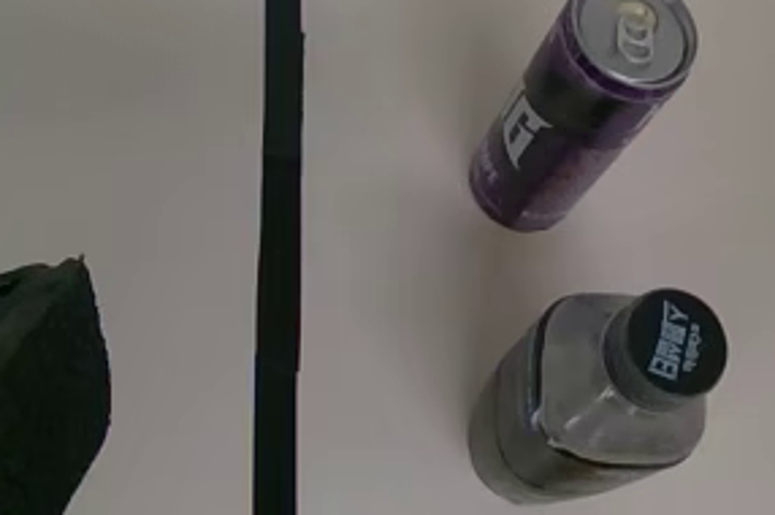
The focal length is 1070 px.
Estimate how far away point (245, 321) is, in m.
0.483
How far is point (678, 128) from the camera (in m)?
0.601
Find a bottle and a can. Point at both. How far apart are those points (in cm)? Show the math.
Bottle: pixel (583, 407), depth ~ 38.1 cm
Can: pixel (578, 104), depth ~ 43.2 cm
Difference in the image plane ~ 11.4 cm
Depth difference = 43.2 - 38.1 = 5.1 cm
Distance = sqrt(difference in the image plane**2 + depth difference**2) = sqrt(11.4**2 + 5.1**2) = 12.5 cm
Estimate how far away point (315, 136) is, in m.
0.528
